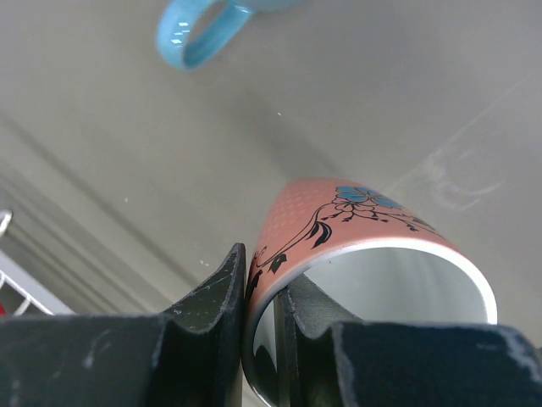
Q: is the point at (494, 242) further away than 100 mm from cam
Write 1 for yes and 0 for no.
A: 1
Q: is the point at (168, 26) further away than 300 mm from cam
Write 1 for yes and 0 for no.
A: 0
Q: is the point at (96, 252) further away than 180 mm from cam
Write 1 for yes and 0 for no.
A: 1
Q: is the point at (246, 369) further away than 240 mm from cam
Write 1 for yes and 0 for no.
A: 0
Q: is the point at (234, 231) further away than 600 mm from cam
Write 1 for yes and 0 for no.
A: 0
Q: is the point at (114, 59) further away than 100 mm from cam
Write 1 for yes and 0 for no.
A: 1
